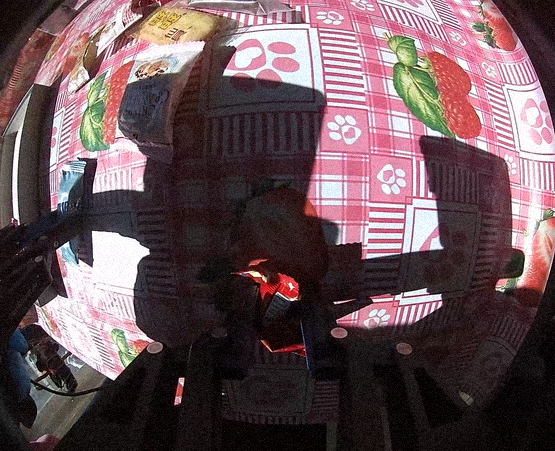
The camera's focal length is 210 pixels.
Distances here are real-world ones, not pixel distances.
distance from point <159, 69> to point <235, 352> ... 20.0 cm
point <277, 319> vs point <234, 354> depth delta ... 3.5 cm
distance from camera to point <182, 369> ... 6.2 cm
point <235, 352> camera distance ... 6.9 cm
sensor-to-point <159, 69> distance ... 11.4 cm
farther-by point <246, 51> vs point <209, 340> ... 6.4 cm
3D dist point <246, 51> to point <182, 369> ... 22.2 cm
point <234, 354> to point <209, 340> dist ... 1.1 cm
